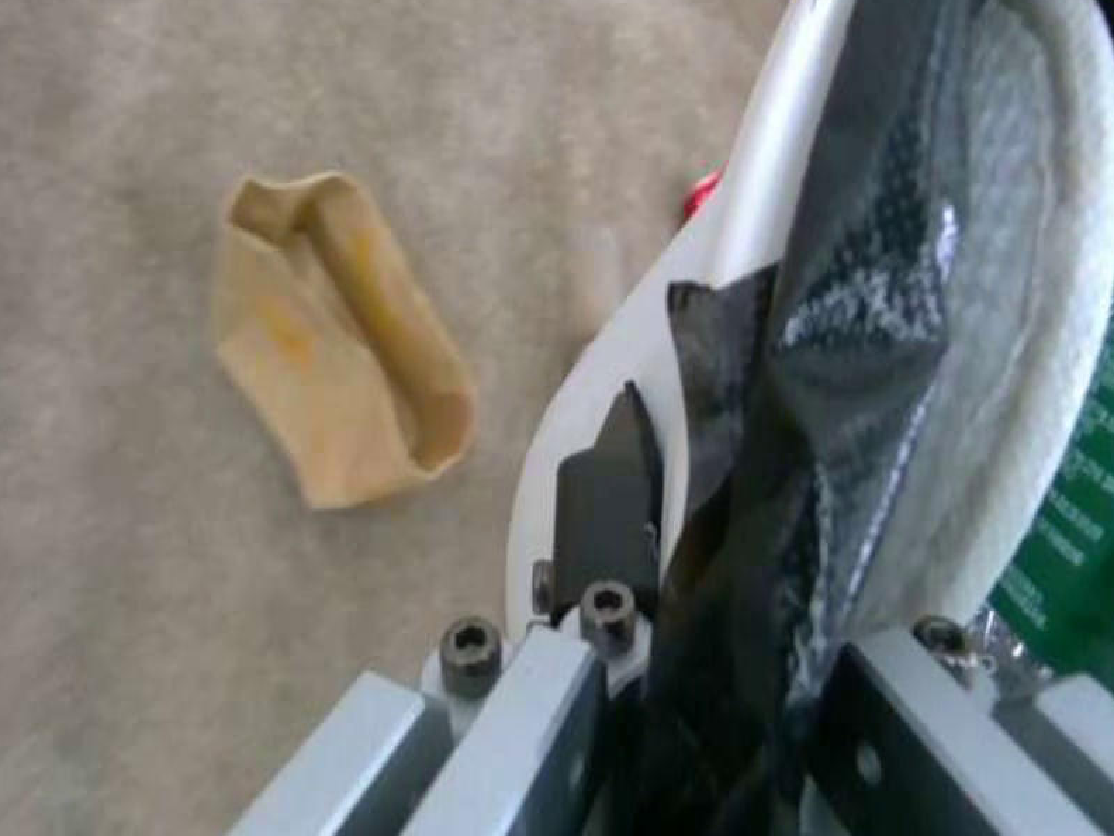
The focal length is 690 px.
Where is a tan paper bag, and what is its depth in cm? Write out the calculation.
Position in the image: (334, 338)
Edge pixels: (236, 385), (418, 284)
Span in the image = sqrt((418 - 236)**2 + (385 - 284)**2) = 208 px
Physical span ~ 13.0 cm
Distance from the camera = focal length * physical span / span in the image = 690 * 13.0 / 208 = 43.1 cm
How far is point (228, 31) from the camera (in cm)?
48.7
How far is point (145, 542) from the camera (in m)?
0.407
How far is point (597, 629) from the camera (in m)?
0.096
